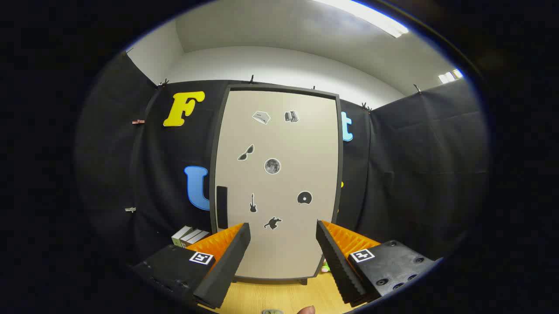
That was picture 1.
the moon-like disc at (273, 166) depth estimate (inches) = 15.2
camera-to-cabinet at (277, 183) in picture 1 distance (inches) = 15.2
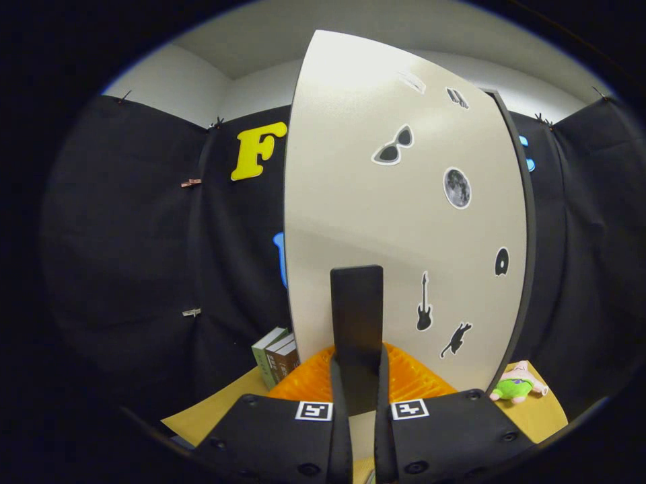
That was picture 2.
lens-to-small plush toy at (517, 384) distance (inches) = 12.4
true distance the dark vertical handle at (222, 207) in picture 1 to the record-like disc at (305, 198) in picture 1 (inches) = 9.5
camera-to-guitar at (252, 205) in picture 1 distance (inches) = 14.8
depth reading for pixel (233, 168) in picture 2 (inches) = 38.4
